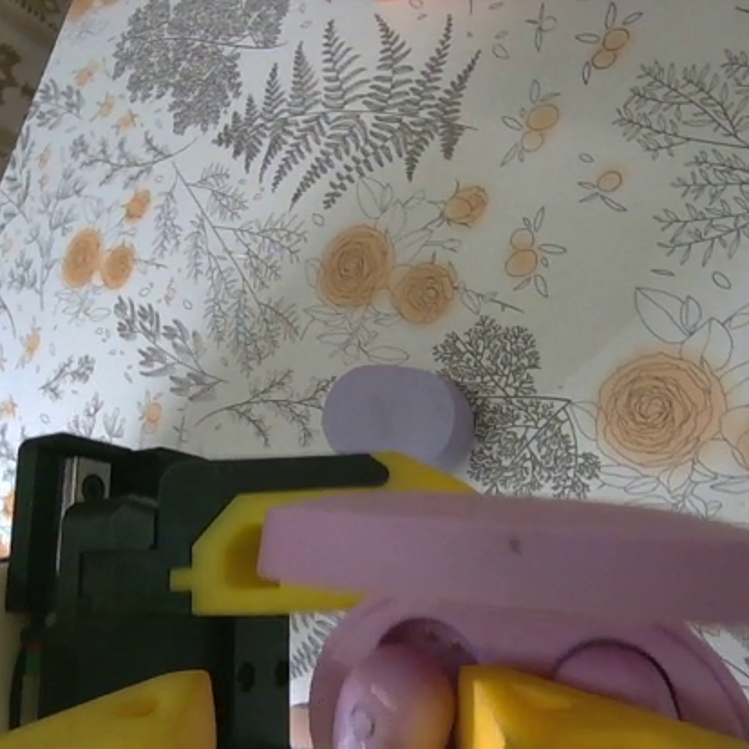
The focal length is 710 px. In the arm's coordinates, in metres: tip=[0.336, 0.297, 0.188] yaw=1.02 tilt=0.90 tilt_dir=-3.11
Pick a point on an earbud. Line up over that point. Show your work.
Earbud: pixel (377, 733)
Spot straight below the gripper: (349, 700)
Error right in the picture ≈ 0.004 m
Error up in the picture ≈ -0.005 m
Picture right, in the arm's axes = (cos(yaw), sin(yaw)) = (cos(1.02), sin(1.02)) = (0.523, 0.852)
Picture up, in the arm's axes = (-sin(yaw), cos(yaw)) = (-0.852, 0.523)
Move = error right × picture right + error up × picture up = 0.004 × (0.523, 0.852) + (-0.005) × (-0.852, 0.523) = (0.006, 0.001) m
New position = tip + move = (0.336, 0.297) + (0.006, 0.001) = (0.342, 0.298) m
Distance to move = √(0.006² + 0.001²) = 0.006 m
Already lined up (within 0.02 m)? 0.006 < 0.02, so yes
